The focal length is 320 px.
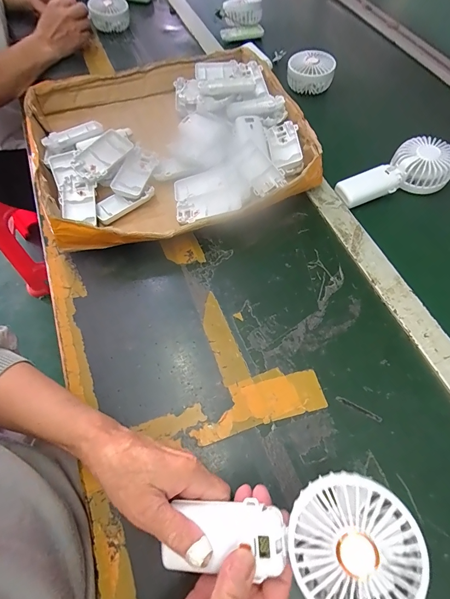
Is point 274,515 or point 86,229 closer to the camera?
point 274,515

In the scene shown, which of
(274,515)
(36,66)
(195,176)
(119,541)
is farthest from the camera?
(36,66)

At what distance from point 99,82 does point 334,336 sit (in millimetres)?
592

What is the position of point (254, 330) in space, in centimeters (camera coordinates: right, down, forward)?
(3.7, 3.9, 40.3)

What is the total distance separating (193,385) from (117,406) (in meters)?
0.087

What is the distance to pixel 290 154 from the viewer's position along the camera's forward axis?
49.4cm

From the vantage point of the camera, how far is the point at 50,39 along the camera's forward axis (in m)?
0.639

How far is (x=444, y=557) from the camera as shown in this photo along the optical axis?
0.295 m

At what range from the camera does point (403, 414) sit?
35.5 cm

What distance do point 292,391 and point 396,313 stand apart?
16.8 centimetres

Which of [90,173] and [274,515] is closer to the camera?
[274,515]

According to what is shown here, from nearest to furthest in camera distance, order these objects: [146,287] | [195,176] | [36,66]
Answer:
[146,287]
[195,176]
[36,66]

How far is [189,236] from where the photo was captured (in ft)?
1.484

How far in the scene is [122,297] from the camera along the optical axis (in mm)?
429

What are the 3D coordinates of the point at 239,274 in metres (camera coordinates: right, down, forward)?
(0.020, -0.034, 0.444)

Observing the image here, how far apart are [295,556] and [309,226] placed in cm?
39.0

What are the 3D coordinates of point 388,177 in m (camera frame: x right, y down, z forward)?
(0.245, -0.182, 0.484)

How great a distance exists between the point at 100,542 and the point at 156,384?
0.152 meters

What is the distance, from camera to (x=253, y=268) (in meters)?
0.448

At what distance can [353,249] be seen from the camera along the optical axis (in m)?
0.451

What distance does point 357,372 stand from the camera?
0.378m

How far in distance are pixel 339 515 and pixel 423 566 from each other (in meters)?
0.057

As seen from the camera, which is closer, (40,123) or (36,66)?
(40,123)
